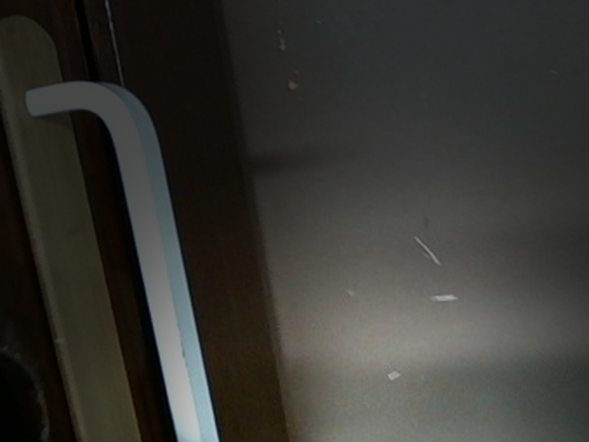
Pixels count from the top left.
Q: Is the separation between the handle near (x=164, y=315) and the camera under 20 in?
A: yep
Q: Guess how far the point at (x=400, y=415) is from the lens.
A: 13.4 in
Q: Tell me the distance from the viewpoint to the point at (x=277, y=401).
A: 13.3 in
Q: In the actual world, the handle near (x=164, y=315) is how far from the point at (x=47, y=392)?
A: 1.4 in
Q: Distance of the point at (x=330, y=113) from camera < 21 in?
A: yep
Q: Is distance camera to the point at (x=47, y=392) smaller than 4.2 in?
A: nope
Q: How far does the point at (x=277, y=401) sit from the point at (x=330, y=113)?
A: 5.7 in
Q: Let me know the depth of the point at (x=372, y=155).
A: 12.6 in
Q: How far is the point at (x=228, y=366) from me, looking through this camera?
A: 11.0 in
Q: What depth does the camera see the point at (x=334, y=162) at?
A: 12.8 in
